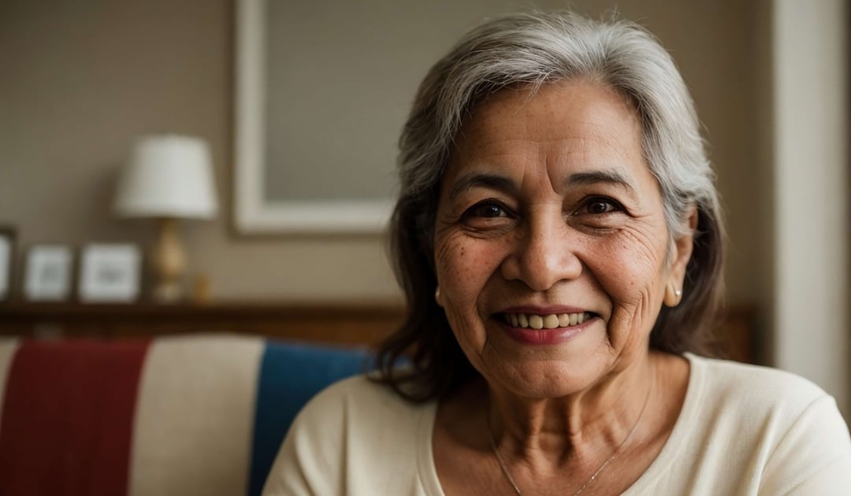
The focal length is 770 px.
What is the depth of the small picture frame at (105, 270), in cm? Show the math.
Opposite edges: (78, 273), (141, 273)
True size ≈ 28.5 cm
Size in pixels = 141 - 78 = 63 px
Distance from the camera = focal length × true size / size in pixels = 770 × 28.5 / 63 = 348.3 cm
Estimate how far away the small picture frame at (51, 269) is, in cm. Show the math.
Opposite edges: (47, 244), (47, 301)
True size ≈ 26.3 cm
Size in pixels = 301 - 244 = 57 px
Distance from the camera = focal length × true size / size in pixels = 770 × 26.3 / 57 = 355.3 cm
